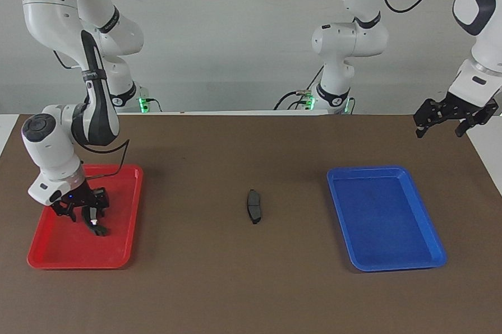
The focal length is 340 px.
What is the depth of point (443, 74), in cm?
190.4
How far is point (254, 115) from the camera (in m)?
1.249
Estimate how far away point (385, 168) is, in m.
1.083
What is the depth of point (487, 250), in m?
0.962
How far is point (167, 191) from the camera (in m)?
1.049
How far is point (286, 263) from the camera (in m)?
0.924
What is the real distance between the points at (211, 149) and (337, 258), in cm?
52.2
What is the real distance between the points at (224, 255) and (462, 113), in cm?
64.2
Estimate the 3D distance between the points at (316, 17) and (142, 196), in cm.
120.5
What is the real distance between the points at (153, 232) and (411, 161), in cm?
86.0
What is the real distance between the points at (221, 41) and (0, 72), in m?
1.152
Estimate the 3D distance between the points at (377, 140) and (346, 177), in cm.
21.5
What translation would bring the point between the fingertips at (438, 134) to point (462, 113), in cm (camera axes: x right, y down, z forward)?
0.4, -3.3, -7.5
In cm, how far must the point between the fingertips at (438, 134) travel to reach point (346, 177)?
32.8
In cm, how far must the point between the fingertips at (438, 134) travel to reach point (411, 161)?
37.5
